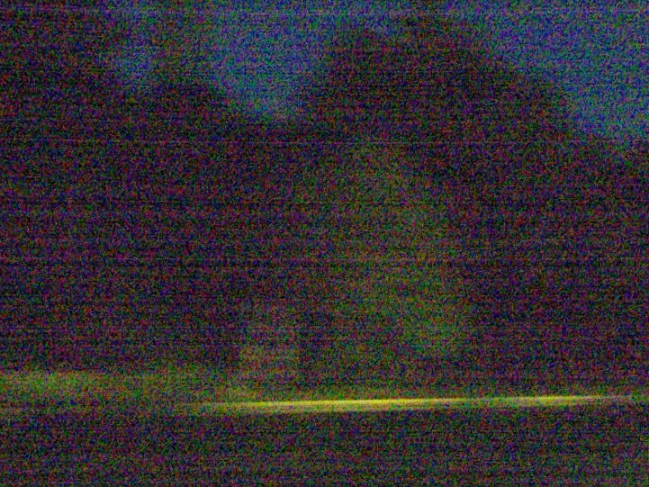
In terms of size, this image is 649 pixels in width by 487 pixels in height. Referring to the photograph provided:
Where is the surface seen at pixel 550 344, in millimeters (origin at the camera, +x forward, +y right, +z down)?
(34387, 8923, 3787)

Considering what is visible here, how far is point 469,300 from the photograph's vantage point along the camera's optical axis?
1405 inches

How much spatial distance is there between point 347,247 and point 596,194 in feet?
58.8

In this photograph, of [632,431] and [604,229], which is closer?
[632,431]

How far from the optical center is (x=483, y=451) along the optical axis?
161 inches

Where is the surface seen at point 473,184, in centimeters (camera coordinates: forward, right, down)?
(3576, 596, -223)

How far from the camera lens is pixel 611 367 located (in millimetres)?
34411

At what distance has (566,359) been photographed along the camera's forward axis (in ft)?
112

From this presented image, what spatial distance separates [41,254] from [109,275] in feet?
12.4

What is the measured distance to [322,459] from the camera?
3618 mm

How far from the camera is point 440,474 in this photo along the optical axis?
368cm

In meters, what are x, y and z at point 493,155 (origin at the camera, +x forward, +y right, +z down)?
(33.45, 6.34, -3.15)

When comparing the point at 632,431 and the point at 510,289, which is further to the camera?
the point at 510,289

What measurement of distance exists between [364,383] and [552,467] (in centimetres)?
2440

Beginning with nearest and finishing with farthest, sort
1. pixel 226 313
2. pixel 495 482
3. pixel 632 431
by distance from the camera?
pixel 495 482 < pixel 632 431 < pixel 226 313

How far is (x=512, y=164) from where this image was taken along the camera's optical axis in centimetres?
3419

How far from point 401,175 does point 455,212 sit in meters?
3.57

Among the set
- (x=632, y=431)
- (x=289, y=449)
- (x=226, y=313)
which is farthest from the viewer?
(x=226, y=313)

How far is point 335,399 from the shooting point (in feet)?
85.6

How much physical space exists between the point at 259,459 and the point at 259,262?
2636cm

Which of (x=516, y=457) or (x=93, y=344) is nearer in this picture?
(x=516, y=457)

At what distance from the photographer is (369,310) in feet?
89.5

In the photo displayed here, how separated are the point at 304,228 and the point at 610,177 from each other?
2089 centimetres
